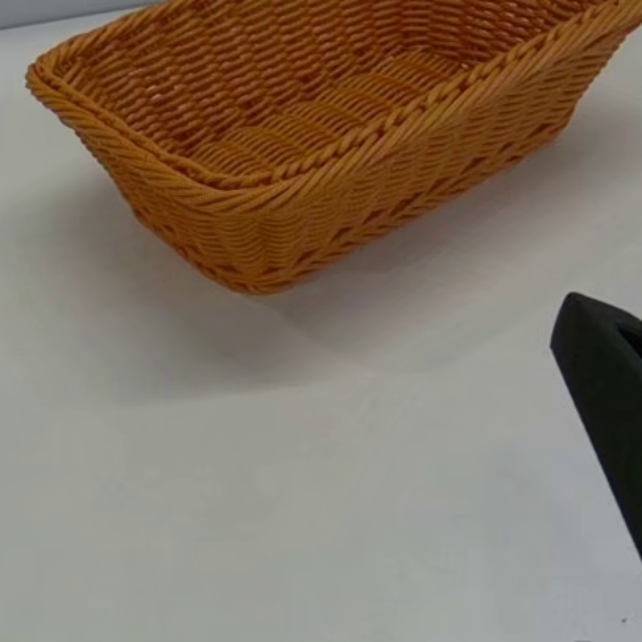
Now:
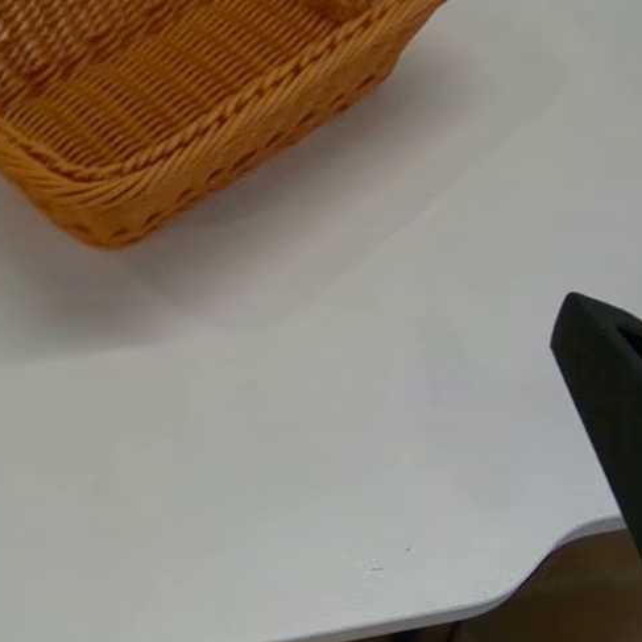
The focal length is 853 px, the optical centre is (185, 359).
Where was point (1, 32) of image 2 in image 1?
[154, 92]
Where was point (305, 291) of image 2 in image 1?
[476, 338]
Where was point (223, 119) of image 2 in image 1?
[381, 131]
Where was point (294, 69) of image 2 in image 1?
[460, 86]
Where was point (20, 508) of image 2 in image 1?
[141, 553]
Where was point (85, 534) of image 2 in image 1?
[214, 586]
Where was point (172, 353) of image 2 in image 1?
[321, 398]
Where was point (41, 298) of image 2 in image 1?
[180, 342]
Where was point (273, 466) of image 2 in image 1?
[442, 520]
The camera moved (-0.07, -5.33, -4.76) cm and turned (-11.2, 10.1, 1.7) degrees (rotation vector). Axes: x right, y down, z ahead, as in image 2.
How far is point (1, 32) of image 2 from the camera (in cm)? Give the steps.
Match in image 1: (154, 92)
Lens distortion: small
With the camera's turn undone = (154, 92) rotated by (11.2, -10.1, -1.7) degrees = (-21, -112)
Parallax in y = -112 - 32 = -144 px
Pixels from centre = -112 - 359 = -471 px
Depth = (focal length * move down - pixels from centre * move ahead) / parallax = (853 * (-5.33) - (-471) * (-4.76)) / (-144) = (-4546.49 - 2241.96) / (-144) = -6788.45 / (-144) = 47.1 cm
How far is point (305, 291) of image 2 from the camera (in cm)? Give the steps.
Match in image 1: (476, 338)
Lens distortion: small
With the camera's turn undone = (476, 338) rotated by (11.2, -10.1, -1.7) degrees = (318, 166)
Parallax in y = 166 - 291 = -125 px
Pixels from centre = 166 - 359 = -193 px
Depth = (focal length * move down - pixels from centre * move ahead) / parallax = (853 * (-5.33) - (-193) * (-4.76)) / (-125) = (-4546.49 - 918.68) / (-125) = -5465.17 / (-125) = 43.7 cm
